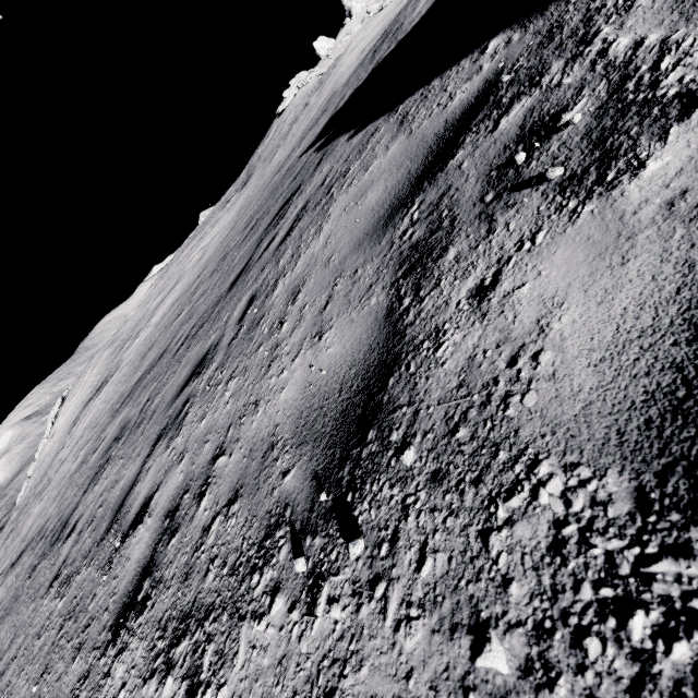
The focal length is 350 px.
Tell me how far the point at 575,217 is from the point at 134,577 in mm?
3367

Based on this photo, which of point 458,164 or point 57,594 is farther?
point 57,594

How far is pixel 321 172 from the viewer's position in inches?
221

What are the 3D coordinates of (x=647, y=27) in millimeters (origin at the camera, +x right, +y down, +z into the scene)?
(1075, -1158, 1258)

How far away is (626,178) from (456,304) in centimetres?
60

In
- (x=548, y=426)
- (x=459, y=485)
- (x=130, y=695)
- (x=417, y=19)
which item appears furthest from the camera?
(x=417, y=19)

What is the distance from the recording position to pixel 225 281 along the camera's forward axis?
7.83m

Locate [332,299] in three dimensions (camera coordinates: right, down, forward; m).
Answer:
(-0.11, -0.32, 2.27)

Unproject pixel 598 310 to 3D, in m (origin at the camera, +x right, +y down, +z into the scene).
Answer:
(0.63, -0.10, 0.88)

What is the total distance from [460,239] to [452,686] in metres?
1.43

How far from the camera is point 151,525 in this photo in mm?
2836

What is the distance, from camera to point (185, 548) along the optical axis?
209 centimetres

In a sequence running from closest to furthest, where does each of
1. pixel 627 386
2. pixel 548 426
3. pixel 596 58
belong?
1. pixel 627 386
2. pixel 548 426
3. pixel 596 58

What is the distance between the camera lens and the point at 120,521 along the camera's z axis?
371 cm

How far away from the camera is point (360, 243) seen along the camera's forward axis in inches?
93.3

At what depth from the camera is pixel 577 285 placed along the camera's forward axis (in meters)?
0.96

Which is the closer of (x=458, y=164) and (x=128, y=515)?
(x=458, y=164)

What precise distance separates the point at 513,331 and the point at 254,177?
2938 centimetres

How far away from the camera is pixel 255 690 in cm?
112

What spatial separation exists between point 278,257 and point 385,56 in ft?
28.0

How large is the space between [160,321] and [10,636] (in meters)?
13.1

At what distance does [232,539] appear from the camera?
1.71 meters
